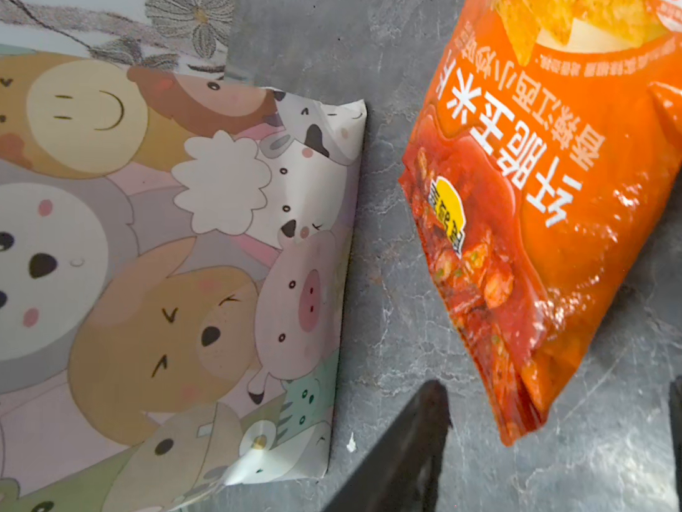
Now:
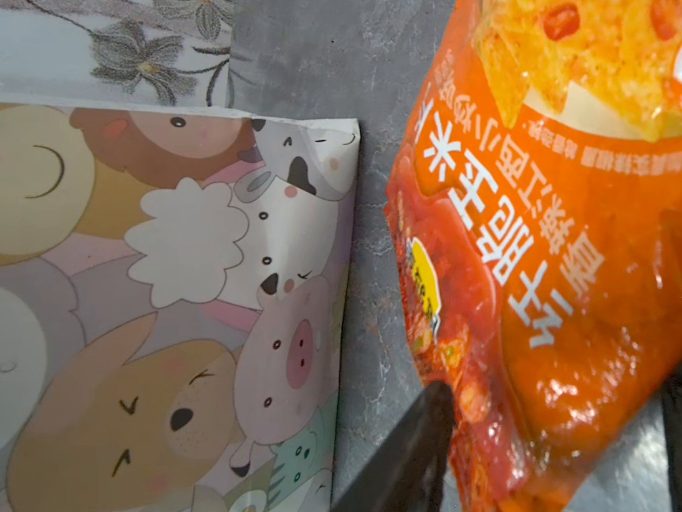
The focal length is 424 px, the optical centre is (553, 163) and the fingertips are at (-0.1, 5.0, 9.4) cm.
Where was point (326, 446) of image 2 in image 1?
[327, 399]
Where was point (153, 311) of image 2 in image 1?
[193, 235]
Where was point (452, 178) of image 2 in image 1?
[473, 119]
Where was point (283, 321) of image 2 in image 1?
[298, 264]
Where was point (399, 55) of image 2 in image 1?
[405, 39]
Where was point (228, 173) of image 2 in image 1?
[255, 131]
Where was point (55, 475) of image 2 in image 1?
[108, 365]
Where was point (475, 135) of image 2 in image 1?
[494, 78]
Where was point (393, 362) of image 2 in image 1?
[397, 304]
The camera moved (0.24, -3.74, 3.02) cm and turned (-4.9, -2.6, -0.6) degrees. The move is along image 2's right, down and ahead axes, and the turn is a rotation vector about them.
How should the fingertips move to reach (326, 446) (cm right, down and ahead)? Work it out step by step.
In image 1: (327, 399)
Lens distortion: small
Corrected for the turn = (327, 399) rotated by (4.9, 2.6, 0.6) degrees = (358, 347)
Disparity in y = 347 - 446 = -99 px
Pixels from centre = 347 - 163 = 184 px
Depth = (focal length * move down - pixels from centre * move ahead) / disparity = (424 * (-3.74) - 184 * 3.02) / (-99) = (-1585.76 - 555.68) / (-99) = -2141.44 / (-99) = 21.6 cm
Right of the camera: about -11.6 cm
Down from the camera: about 13.5 cm
From the fingertips = (right, down, depth) - fingertips = (-11.6, 13.5, 21.6) - (-0.1, 5.0, 9.4) = (-11.5, 8.5, 12.2) cm
Would the fingertips close on that exact spot? no
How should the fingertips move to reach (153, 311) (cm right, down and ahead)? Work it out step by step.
In image 1: (193, 235)
Lens distortion: small
Corrected for the turn = (193, 235) rotated by (4.9, 2.6, 0.6) degrees = (228, 193)
Disparity in y = 193 - 311 = -118 px
Pixels from centre = 193 - 163 = 30 px
Depth = (focal length * move down - pixels from centre * move ahead) / disparity = (424 * (-3.74) - 30 * 3.02) / (-118) = (-1585.76 - 90.6) / (-118) = -1676.36 / (-118) = 14.2 cm
Right of the camera: about -13.5 cm
Down from the camera: about 4.7 cm
From the fingertips = (right, down, depth) - fingertips = (-13.5, 4.7, 14.2) - (-0.1, 5.0, 9.4) = (-13.4, -0.3, 4.8) cm
Would the fingertips close on that exact spot? no
